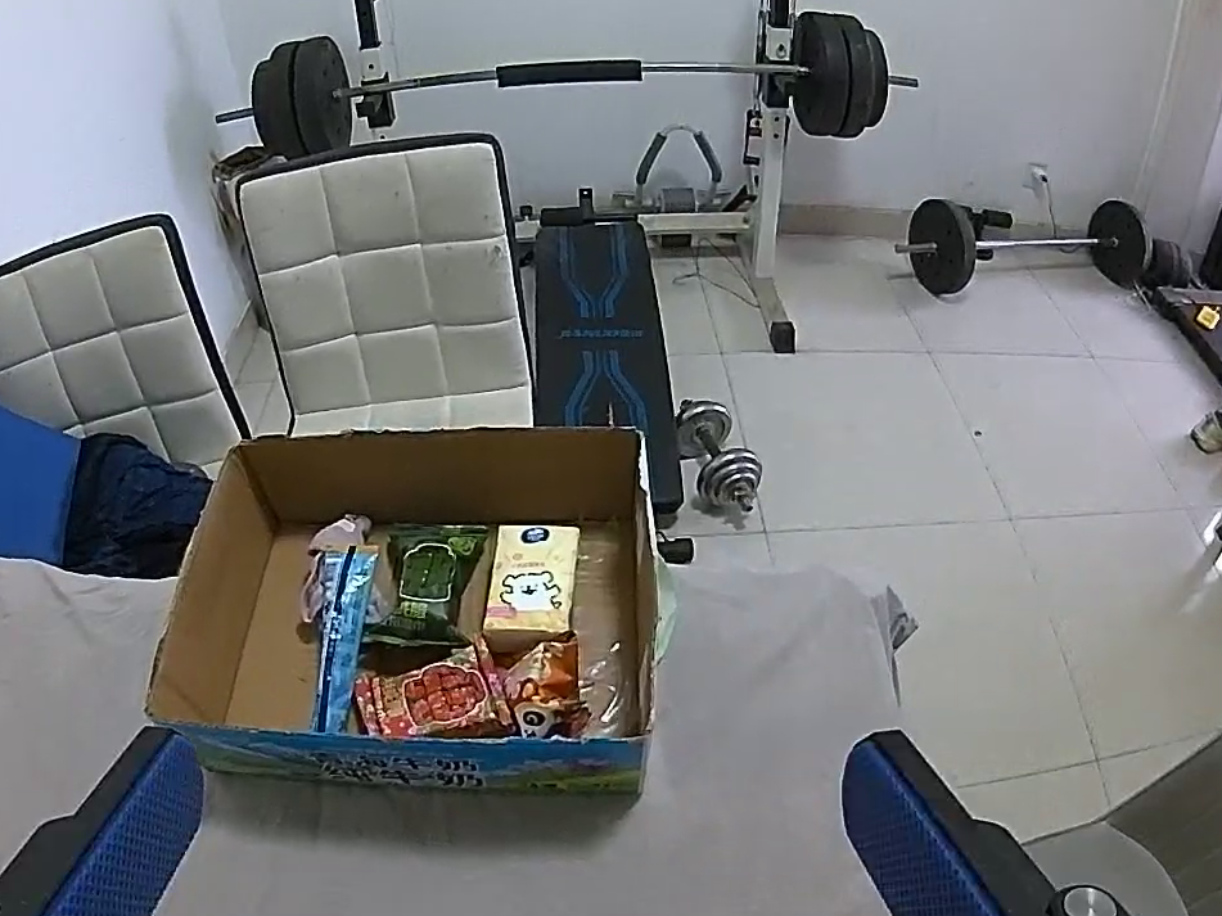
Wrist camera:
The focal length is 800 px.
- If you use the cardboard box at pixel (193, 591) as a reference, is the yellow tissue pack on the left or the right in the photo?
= right
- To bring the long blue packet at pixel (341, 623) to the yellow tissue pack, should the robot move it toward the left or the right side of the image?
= right
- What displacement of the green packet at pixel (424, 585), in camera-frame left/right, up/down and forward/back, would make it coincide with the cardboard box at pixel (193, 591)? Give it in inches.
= left: 6 / down: 0 / back: 2
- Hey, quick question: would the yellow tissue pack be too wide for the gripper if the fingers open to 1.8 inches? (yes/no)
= Yes.
